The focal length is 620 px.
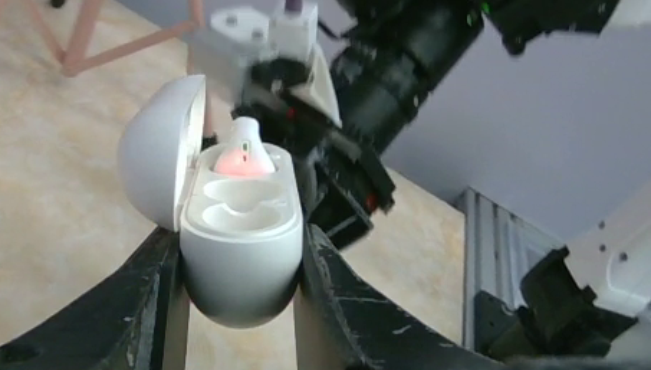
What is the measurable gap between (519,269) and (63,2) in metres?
0.665

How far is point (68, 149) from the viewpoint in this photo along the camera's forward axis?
0.569 metres

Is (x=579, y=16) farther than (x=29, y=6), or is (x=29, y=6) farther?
(x=29, y=6)

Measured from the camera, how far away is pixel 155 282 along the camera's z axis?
0.341 ft

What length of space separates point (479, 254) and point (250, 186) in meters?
0.726

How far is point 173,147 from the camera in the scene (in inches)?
4.41

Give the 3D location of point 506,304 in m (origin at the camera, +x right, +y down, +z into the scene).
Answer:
(0.205, 0.137, 0.760)

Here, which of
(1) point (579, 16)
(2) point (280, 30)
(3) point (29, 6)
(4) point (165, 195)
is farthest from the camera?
(3) point (29, 6)

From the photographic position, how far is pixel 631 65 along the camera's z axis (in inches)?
31.66

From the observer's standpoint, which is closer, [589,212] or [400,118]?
[400,118]

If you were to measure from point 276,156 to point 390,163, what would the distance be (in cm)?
80.3

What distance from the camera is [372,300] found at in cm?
10.4

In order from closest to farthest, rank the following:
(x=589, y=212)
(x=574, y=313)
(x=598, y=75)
(x=574, y=313) < (x=598, y=75) < (x=589, y=212)

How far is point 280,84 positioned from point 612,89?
658 mm

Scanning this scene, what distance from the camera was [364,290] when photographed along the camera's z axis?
109 mm

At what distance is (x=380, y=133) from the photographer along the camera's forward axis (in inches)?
14.02

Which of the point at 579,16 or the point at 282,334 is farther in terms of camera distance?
the point at 282,334

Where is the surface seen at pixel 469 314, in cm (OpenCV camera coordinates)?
(15.4, 14.2, 72.1)

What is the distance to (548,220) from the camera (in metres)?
0.940

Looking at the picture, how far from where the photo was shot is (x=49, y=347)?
75 millimetres

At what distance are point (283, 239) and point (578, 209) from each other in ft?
2.888

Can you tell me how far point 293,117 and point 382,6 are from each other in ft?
0.262

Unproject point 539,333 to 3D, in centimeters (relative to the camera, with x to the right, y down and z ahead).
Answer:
(19.4, 13.6, 61.0)
